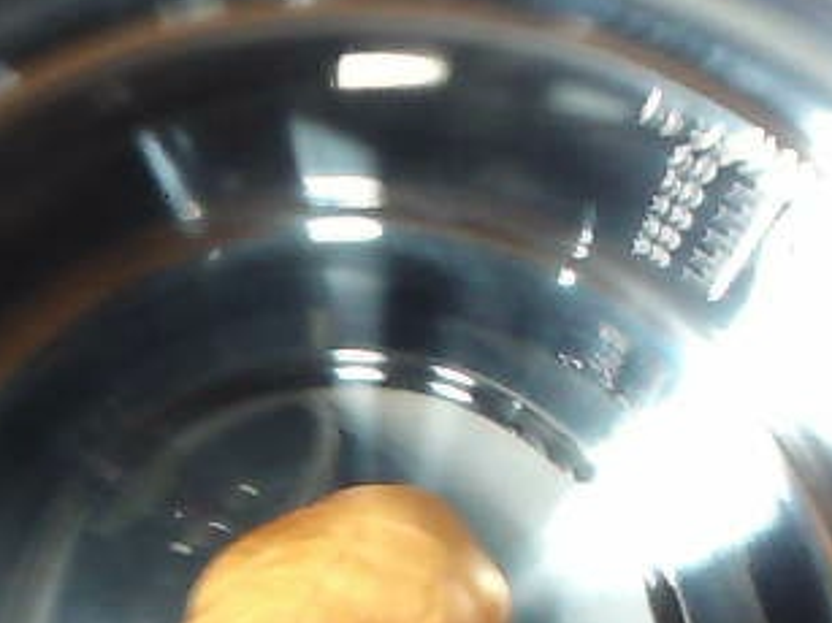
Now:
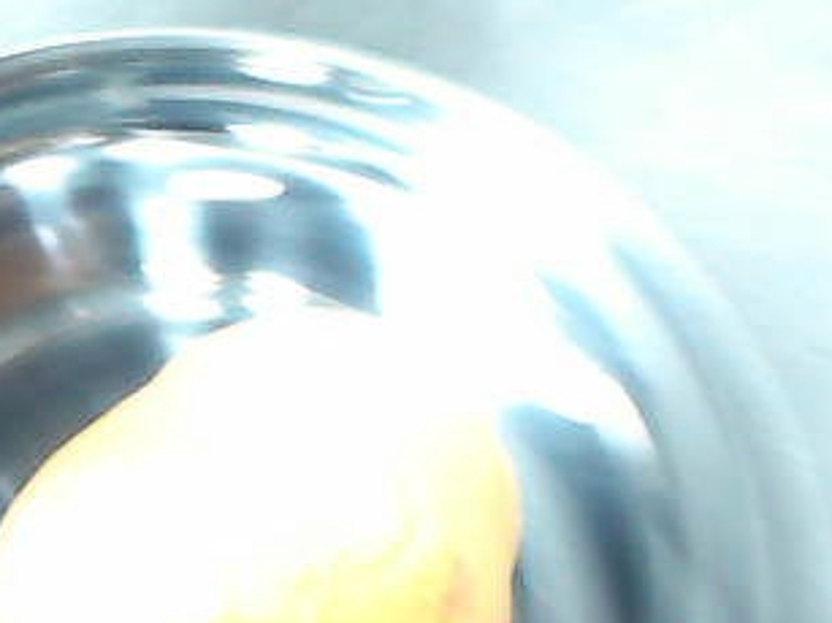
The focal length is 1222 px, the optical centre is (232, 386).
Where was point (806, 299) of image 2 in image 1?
out of view
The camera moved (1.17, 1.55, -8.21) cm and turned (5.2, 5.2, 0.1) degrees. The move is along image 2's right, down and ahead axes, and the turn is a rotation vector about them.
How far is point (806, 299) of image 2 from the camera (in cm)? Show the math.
In image 1: out of view, so can't triangulate
Depth by eye ~ 38.8 cm
